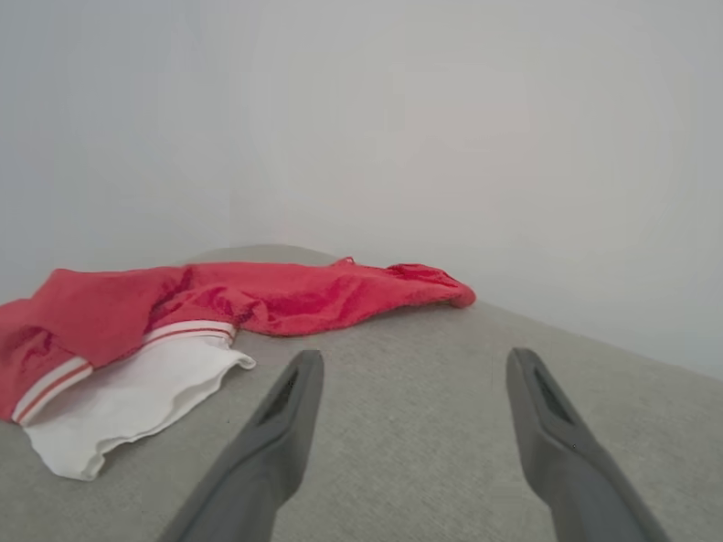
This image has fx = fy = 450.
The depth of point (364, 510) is 22cm.
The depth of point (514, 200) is 49cm.
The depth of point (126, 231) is 91cm.
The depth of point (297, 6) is 59cm.
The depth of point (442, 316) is 38cm.
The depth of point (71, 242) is 88cm.
